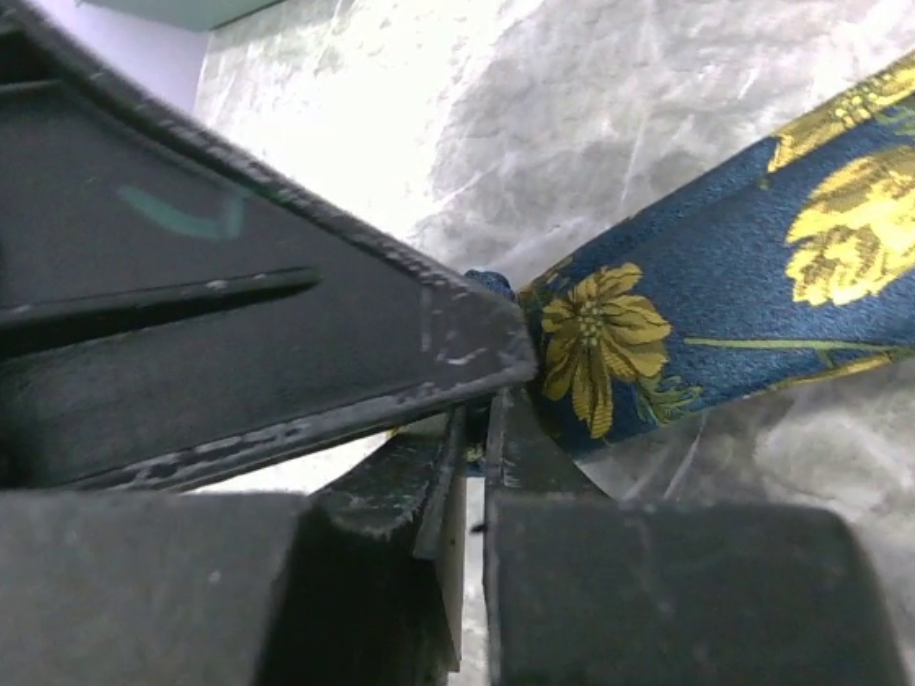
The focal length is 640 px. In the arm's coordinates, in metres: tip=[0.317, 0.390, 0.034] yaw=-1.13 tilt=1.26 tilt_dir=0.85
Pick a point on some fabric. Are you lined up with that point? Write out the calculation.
Fabric: pixel (847, 246)
Where the gripper would land if lowered vertically: (548, 387)
Offset right in the picture ≈ 0.079 m
Offset up in the picture ≈ 0.017 m
Picture right, in the arm's axes = (cos(yaw), sin(yaw)) = (cos(-1.13), sin(-1.13)) = (0.427, -0.904)
Picture up, in the arm's axes = (-sin(yaw), cos(yaw)) = (0.904, 0.427)
Move = offset right × picture right + offset up × picture up = 0.079 × (0.427, -0.904) + 0.017 × (0.904, 0.427) = (0.049, -0.064) m
Target = tip + move = (0.317, 0.390) + (0.049, -0.064) = (0.366, 0.326) m
Length of the move = √(0.049² + (-0.064)²) = 0.081 m
Lined up (within 0.02 m)? 0.081 ≥ 0.02, so no
